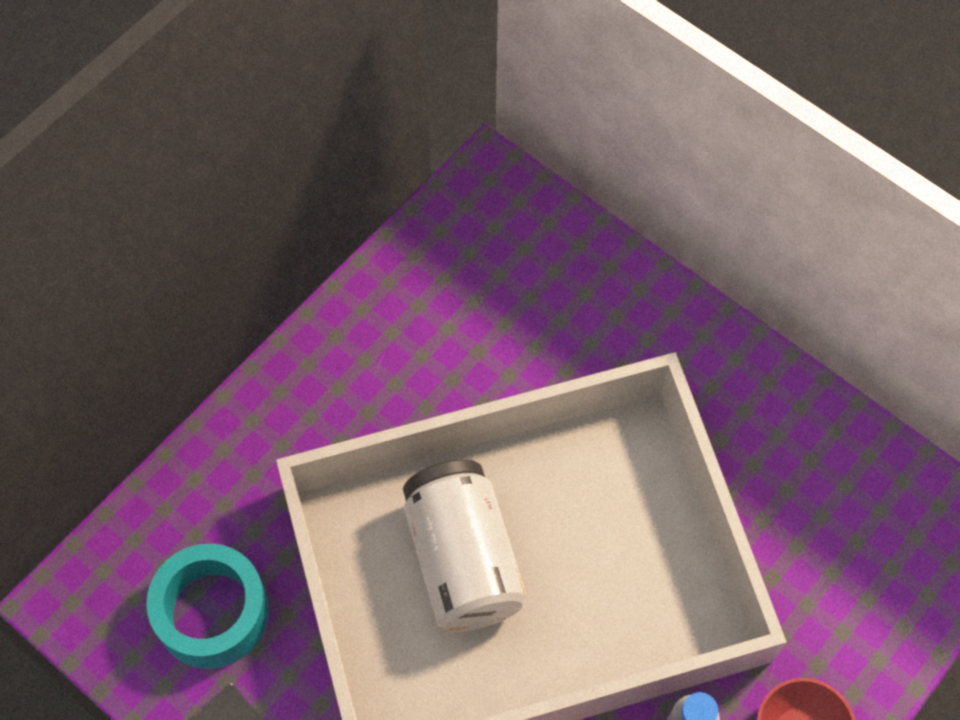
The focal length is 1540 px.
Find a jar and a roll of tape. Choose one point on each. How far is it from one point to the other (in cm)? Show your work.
Jar: pixel (462, 546), depth ≈ 140.6 cm
Roll of tape: pixel (189, 572), depth ≈ 146.0 cm
Difference in the image plane ≈ 26.2 cm
Depth difference = 146.0 - 140.6 = 5.4 cm
Total distance = √(difference in the image plane² + depth difference²) = √(26.2² + 5.4²) = 26.8 cm
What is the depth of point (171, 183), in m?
1.448
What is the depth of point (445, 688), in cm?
143.8
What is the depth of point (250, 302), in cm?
174.7
